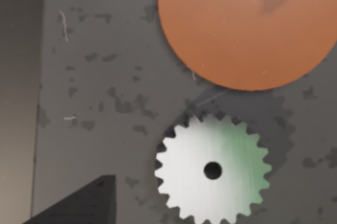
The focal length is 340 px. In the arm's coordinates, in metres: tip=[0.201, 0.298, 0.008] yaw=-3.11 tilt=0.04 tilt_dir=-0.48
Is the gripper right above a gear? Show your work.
Gear: pixel (219, 182)
Where the gripper would land: (210, 151)
Gap right in the image ≈ 0.004 m
Gap up in the image ≈ -0.016 m
Image right, in the arm's axes = (cos(yaw), sin(yaw)) = (cos(-3.11), sin(-3.11)) = (-1.000, -0.032)
Image up, in the arm's axes = (-sin(yaw), cos(yaw)) = (0.032, -1.000)
Move = gap right × image right + gap up × image up = 0.004 × (-1.000, -0.032) + (-0.016) × (0.032, -1.000) = (-0.005, 0.016) m
New position = tip + move = (0.201, 0.298) + (-0.005, 0.016) = (0.196, 0.314) m
Length of the move = √((-0.005)² + 0.016²) = 0.017 m
Lined up (within 0.02 m)? 0.017 < 0.02, so yes
